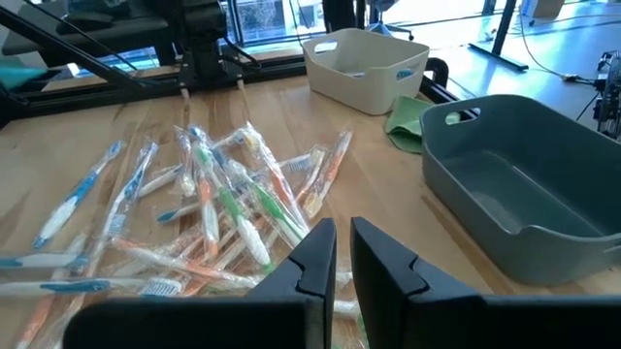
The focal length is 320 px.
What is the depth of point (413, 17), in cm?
365.5
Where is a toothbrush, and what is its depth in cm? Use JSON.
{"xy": [59, 217], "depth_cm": 34.8}
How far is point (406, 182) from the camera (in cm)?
38.0
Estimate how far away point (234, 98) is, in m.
0.585
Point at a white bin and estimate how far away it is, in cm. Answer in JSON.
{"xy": [380, 74], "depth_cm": 45.6}
